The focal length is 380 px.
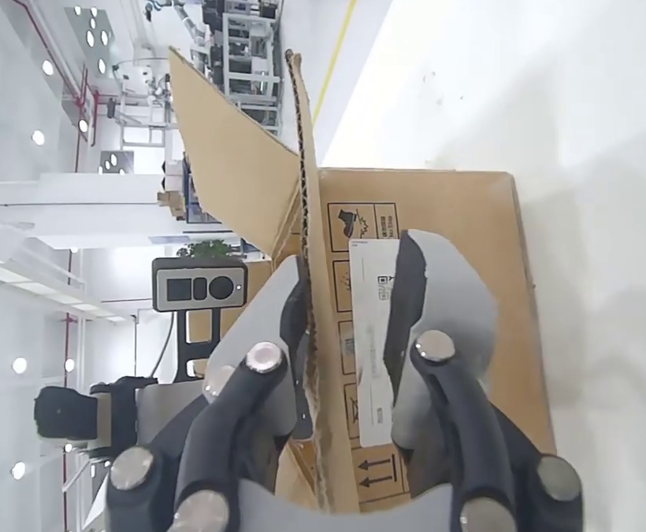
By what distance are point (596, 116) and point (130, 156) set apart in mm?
7164

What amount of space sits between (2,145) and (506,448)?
5868 millimetres

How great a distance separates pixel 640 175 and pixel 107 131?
741.9cm

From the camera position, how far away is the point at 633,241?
181mm

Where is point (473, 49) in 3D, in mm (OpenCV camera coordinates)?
(126, -183, 304)

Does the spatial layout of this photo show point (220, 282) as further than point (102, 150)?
No

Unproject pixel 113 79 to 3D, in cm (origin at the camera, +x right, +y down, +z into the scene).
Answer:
(-336.7, -298.0, 616.7)

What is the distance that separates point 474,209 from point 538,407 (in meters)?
0.139

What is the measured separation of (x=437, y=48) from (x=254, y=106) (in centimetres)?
522.8

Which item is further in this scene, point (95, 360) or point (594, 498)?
point (95, 360)

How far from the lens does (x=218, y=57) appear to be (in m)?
4.914

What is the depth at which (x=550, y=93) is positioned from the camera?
0.751ft

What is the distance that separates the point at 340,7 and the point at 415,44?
256.6cm

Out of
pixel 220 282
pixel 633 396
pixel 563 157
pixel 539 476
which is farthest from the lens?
pixel 220 282

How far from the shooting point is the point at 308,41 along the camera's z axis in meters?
3.432

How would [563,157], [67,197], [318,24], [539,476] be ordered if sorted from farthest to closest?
1. [67,197]
2. [318,24]
3. [563,157]
4. [539,476]

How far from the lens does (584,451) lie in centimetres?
20.9

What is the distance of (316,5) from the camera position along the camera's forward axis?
307.6cm

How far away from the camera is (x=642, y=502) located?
0.173 metres

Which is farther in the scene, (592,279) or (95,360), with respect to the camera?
(95,360)

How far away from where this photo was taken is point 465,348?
0.088 m

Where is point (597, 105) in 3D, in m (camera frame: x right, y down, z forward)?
(0.156, -0.093, 0.197)

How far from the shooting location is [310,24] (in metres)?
3.283
